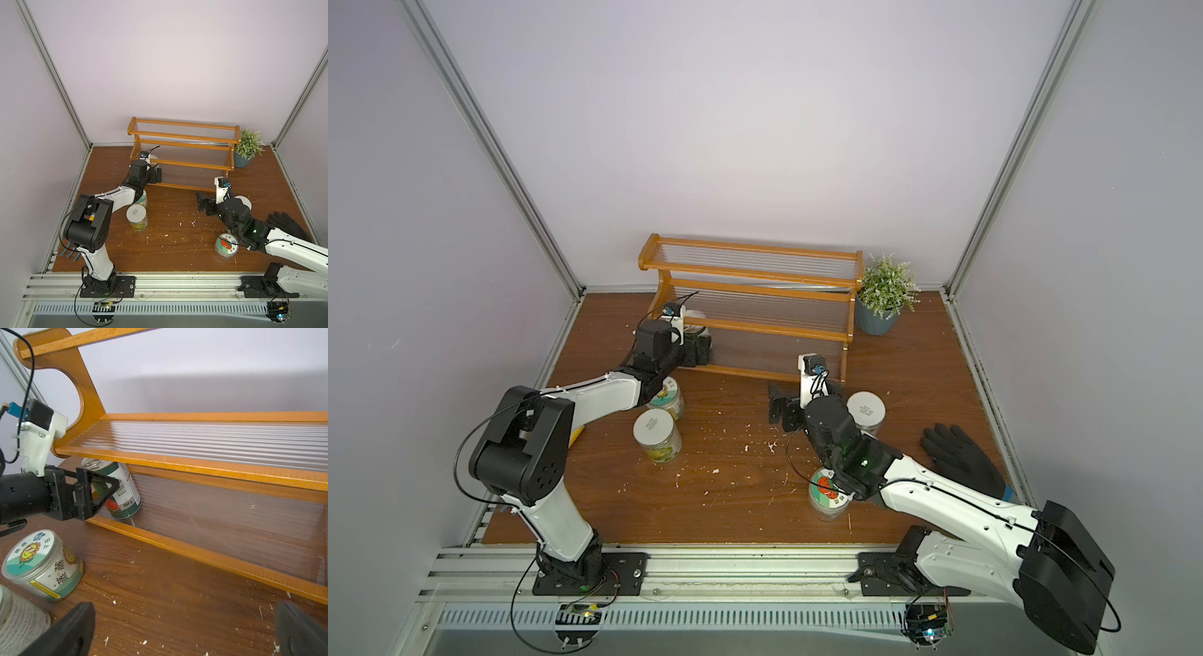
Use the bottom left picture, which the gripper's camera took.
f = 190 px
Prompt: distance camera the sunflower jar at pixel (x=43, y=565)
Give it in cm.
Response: around 29.2cm

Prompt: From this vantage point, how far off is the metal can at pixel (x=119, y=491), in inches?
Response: around 14.7in

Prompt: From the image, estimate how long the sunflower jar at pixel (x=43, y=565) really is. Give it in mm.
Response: around 115mm

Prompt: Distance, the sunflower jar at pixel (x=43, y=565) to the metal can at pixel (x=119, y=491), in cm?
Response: around 16.4cm

